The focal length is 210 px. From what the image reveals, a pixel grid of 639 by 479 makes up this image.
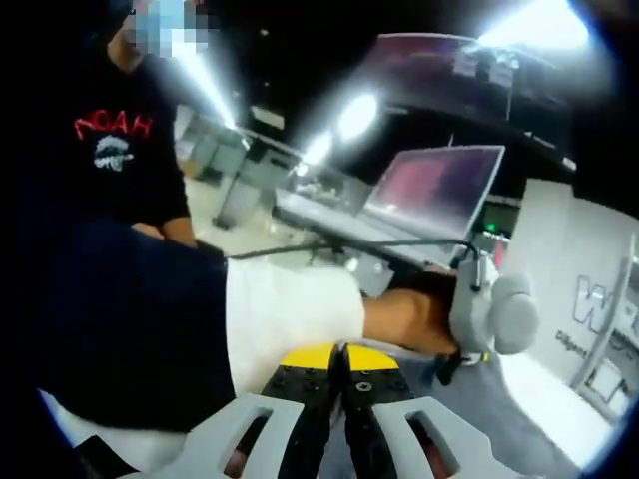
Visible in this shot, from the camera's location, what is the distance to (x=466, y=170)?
0.304m

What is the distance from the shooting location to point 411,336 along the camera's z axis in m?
0.178

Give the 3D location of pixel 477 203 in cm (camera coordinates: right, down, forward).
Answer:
(22.2, -6.6, 26.1)

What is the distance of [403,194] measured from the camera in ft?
1.473

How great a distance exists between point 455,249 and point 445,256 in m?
0.018

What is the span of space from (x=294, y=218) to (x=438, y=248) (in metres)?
0.214

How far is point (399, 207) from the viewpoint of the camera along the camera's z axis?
1.443ft

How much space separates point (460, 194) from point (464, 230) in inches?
2.99

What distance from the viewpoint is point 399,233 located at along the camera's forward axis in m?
0.387

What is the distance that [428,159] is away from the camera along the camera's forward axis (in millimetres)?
420

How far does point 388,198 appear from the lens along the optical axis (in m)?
0.498

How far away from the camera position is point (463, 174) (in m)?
0.308

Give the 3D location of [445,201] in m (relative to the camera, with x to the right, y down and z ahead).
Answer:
(0.197, -0.078, 0.323)

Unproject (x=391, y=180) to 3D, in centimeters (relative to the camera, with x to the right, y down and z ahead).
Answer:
(15.9, -17.7, 53.0)

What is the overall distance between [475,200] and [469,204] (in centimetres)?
1.2

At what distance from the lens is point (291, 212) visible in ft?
0.638
